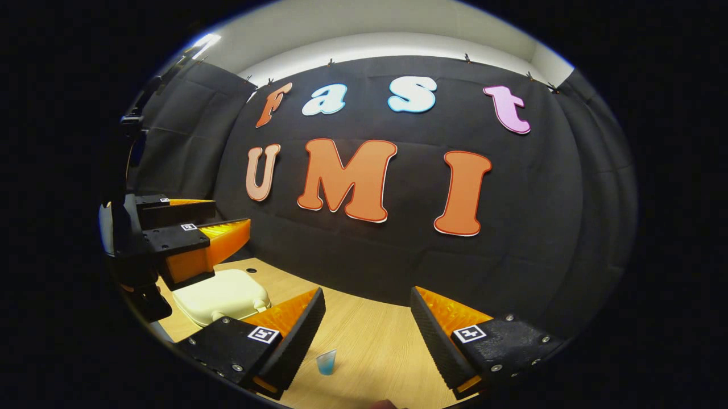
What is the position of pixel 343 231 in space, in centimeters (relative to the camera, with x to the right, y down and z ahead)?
(-7.9, 9.1, 64.7)

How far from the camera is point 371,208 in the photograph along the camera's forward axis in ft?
1.967

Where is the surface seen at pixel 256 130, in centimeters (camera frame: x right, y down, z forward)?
(-65.9, -53.7, 85.6)

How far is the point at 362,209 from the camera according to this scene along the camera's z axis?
61.0cm

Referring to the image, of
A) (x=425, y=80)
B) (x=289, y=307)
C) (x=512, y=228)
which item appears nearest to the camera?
(x=289, y=307)

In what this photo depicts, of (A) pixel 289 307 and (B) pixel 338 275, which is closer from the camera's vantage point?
(A) pixel 289 307

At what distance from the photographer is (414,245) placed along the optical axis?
0.572m

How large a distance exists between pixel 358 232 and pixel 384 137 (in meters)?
0.382

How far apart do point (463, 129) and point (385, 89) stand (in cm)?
35.3

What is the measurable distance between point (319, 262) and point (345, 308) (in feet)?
0.785

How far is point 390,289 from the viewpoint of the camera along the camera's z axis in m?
0.633

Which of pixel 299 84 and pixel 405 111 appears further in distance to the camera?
pixel 299 84

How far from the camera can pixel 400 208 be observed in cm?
57.2

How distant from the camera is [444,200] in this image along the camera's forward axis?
1.729ft

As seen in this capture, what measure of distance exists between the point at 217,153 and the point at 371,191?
120.3cm

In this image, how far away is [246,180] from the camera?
0.833 m

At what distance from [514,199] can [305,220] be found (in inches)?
30.15

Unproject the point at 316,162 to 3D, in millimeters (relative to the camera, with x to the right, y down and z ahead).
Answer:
(-189, -203, 662)

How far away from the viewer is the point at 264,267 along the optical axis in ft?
2.602

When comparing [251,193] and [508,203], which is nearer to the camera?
[508,203]

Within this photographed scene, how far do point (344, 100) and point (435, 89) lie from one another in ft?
1.232

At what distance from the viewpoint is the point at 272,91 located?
2.834 ft

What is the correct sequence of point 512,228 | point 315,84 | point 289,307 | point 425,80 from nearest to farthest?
point 289,307 < point 512,228 < point 425,80 < point 315,84
